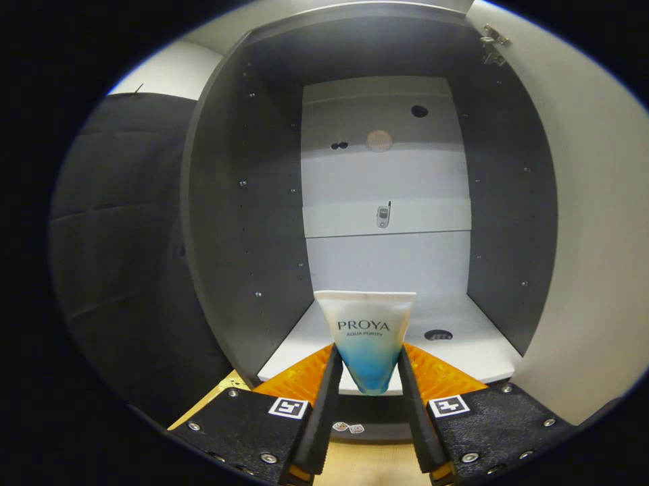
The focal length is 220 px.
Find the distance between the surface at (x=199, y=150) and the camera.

~18.2 centimetres.

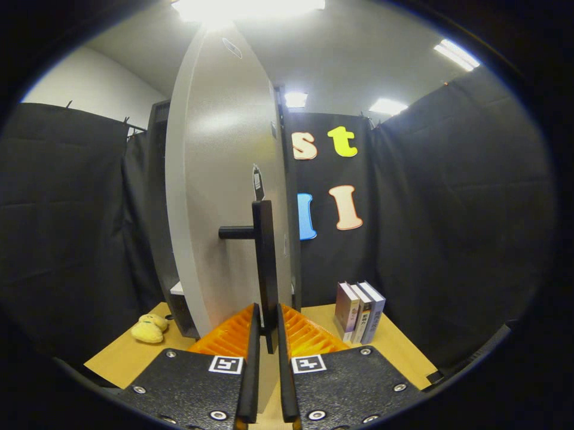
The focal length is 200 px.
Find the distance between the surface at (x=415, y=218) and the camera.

~85.7 centimetres.

